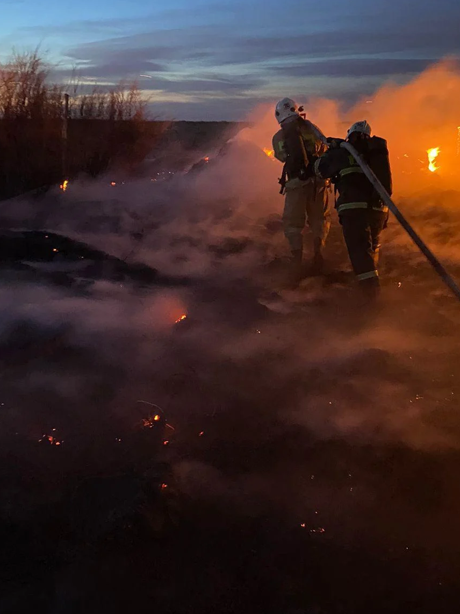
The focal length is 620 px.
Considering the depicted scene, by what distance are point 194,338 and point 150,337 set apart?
0.40 meters

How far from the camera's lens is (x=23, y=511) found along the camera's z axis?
3.22 metres

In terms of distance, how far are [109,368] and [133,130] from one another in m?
16.4

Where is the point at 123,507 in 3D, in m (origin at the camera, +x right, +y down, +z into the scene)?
(-0.54, 1.01, 3.24)

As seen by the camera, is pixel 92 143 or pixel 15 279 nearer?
pixel 15 279

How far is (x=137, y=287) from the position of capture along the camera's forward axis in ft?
24.8

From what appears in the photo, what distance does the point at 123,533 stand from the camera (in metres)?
3.07

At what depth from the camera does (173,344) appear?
5.55m

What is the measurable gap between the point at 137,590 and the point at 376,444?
5.67ft

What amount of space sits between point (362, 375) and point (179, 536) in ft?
7.43

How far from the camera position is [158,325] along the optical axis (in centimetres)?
608

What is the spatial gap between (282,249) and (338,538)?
22.3ft

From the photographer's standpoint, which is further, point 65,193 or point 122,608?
point 65,193

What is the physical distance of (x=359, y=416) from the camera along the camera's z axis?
4187 millimetres

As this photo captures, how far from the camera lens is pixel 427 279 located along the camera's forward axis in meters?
7.57

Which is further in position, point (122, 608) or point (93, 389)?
point (93, 389)

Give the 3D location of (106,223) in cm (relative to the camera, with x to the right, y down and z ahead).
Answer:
(-233, -159, 1168)

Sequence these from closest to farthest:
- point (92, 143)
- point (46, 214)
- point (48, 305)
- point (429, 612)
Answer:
point (429, 612) → point (48, 305) → point (46, 214) → point (92, 143)

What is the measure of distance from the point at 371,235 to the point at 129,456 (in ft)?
12.5

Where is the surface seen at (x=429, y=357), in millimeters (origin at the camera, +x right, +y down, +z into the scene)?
(1651, 415, 5190)

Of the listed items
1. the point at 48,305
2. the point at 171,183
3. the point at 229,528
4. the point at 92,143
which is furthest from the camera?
the point at 92,143

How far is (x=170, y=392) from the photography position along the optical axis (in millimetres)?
4582

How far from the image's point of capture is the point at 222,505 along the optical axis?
3.26 m
